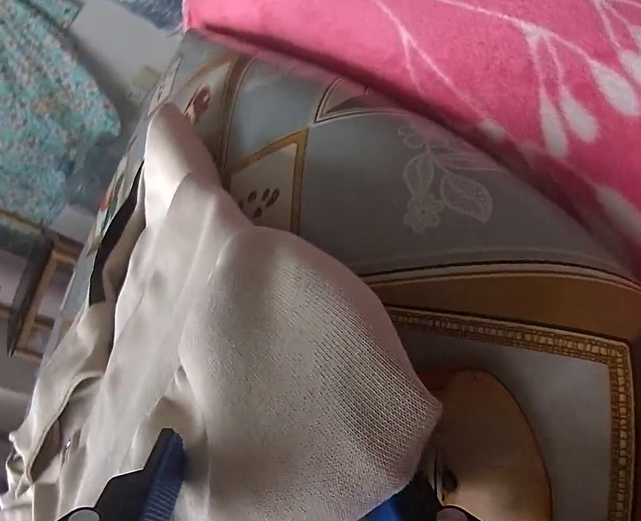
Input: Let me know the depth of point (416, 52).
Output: around 16.1 centimetres
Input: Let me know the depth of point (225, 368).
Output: around 9.1 centimetres
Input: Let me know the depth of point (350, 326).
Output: around 8.3 centimetres
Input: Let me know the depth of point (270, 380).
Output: around 8.7 centimetres
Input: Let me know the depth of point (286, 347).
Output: around 8.7 centimetres
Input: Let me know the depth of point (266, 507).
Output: around 8.1 centimetres
